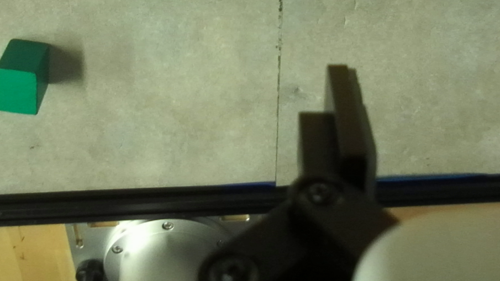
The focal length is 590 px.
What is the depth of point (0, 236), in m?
0.540
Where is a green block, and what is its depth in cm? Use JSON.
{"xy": [24, 59], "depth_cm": 41.3}
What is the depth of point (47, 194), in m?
0.517
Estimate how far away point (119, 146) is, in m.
0.494
